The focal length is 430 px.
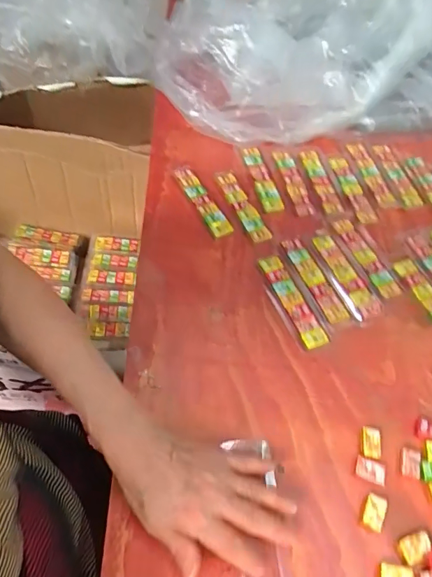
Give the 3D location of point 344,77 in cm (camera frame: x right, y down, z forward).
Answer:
(17.9, -29.2, 61.8)

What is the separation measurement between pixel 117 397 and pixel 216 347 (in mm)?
125

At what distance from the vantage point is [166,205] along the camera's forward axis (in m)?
0.550

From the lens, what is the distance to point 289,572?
1.068 feet

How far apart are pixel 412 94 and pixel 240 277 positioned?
0.413 meters

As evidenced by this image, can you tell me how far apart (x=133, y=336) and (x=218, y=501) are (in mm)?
186

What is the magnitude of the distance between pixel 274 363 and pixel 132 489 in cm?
18.7

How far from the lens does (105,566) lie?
0.321m

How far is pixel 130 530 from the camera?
0.335 m

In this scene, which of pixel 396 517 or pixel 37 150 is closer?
pixel 396 517

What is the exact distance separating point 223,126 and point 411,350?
1.274 ft

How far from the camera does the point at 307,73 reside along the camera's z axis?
0.640 m

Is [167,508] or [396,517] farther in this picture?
[396,517]

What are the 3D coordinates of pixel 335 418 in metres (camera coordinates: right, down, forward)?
(0.115, 0.126, 0.410)

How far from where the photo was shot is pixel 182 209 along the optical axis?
545mm

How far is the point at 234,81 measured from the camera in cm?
63.1

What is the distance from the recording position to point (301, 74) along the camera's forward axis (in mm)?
638

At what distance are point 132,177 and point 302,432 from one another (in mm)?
539

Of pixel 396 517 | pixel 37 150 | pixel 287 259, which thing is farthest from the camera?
pixel 37 150

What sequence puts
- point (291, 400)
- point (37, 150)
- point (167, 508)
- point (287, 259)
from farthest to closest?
point (37, 150) > point (287, 259) > point (291, 400) > point (167, 508)

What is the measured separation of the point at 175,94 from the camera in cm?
62.7

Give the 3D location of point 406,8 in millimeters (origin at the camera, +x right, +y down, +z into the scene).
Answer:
(263, -386, 624)
